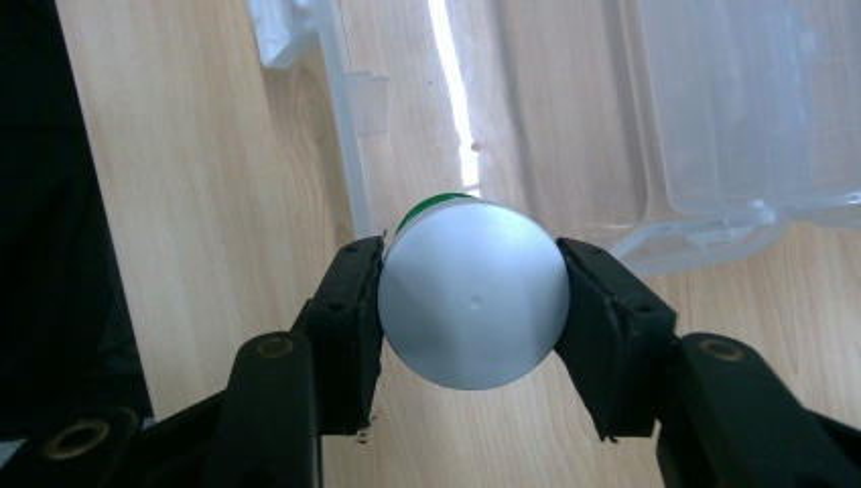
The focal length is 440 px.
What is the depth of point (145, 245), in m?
0.27
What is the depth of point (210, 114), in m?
0.27
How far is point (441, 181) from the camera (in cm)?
27.8
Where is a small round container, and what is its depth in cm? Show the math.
Position in the image: (474, 279)
Edges: (443, 385), (503, 205)
Span in pixels = √((503 − 443)² + (385 − 205)²) = 190 px
Real span ≈ 3.9 cm
Depth = focal length × real span ÷ span in pixels = 440 × 3.9 ÷ 190 = 9.0 cm
